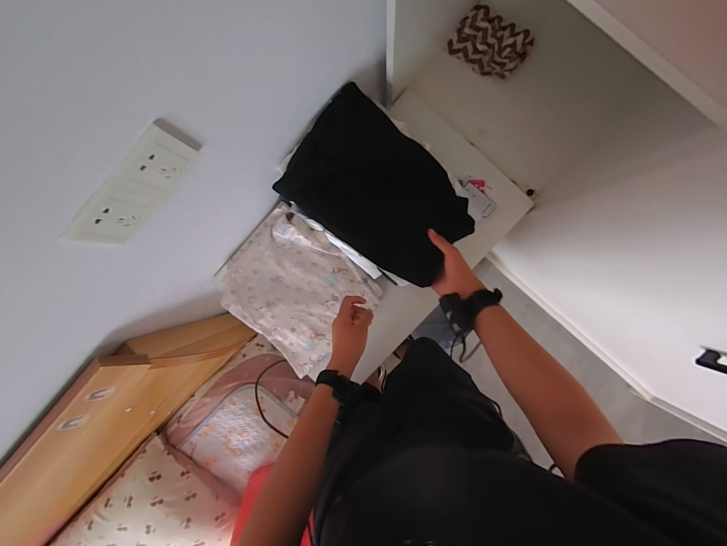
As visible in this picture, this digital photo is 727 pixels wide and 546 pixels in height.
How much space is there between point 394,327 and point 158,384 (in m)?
0.612

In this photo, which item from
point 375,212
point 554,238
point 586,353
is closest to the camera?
point 375,212

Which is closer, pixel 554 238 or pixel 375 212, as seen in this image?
pixel 375 212

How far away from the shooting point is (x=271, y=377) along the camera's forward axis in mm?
1070

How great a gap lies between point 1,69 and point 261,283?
1.652 feet

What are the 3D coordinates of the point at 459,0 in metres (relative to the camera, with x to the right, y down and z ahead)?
(0.218, -0.620, 0.708)

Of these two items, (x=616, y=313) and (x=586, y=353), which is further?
(x=586, y=353)

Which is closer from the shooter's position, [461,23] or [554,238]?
[461,23]

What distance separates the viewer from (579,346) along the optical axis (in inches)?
53.05

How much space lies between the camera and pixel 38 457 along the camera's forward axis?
635 millimetres

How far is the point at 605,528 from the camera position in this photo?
0.240 meters

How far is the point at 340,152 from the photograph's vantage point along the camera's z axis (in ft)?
2.025

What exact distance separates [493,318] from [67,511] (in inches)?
50.45

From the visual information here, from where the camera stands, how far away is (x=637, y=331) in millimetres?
933

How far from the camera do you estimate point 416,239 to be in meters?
0.645

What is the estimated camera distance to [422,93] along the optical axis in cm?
76.2

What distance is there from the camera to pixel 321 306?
707mm

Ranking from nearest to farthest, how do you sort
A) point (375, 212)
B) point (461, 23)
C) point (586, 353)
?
1. point (375, 212)
2. point (461, 23)
3. point (586, 353)

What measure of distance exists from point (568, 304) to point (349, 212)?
976 mm

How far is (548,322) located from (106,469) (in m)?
1.678

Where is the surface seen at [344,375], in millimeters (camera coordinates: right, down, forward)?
(-31, 171, 521)

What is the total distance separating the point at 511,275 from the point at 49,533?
1.755 meters

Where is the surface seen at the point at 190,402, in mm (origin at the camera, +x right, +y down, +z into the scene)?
(-556, 415, 1002)
